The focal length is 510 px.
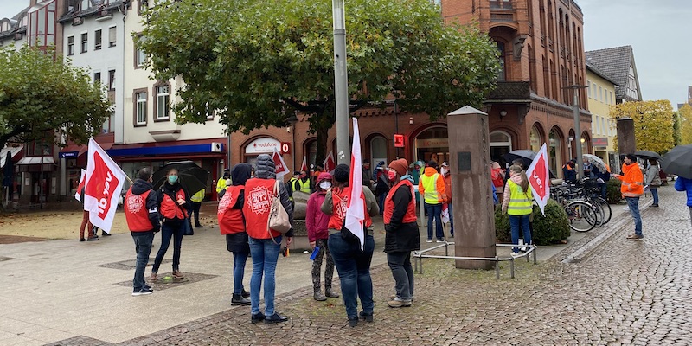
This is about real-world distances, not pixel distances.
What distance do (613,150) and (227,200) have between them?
46.8 meters

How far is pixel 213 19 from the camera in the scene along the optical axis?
15.6 metres

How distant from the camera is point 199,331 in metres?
5.51

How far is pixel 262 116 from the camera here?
58.5 ft

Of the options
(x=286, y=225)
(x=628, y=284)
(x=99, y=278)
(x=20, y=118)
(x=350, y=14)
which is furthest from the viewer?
(x=20, y=118)

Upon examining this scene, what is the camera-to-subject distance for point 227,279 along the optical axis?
829 centimetres

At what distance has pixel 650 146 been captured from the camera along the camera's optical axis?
41.2m

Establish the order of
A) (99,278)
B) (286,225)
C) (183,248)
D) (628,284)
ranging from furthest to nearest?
(183,248) > (99,278) > (628,284) > (286,225)

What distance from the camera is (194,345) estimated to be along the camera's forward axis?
5047 mm

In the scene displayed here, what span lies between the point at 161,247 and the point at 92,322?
87.2 inches

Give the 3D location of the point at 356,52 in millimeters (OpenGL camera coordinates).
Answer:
(295, 3294, -13867)

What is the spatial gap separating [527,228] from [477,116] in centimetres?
244

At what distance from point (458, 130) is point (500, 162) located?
16.3 m

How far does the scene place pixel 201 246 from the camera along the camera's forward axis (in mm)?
12453

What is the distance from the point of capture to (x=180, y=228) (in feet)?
26.2

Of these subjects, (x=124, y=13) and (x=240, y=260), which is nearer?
(x=240, y=260)

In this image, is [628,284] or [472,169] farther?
[472,169]

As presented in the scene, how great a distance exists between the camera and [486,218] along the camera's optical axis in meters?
8.60

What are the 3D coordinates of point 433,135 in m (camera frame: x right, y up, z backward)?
(4.26, 1.83, -24.66)

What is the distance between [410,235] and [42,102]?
26770 mm

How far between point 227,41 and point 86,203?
7576 mm

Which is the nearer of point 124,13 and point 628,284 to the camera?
point 628,284

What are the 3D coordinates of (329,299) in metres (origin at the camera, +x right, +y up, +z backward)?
(-0.22, -1.71, -6.87)
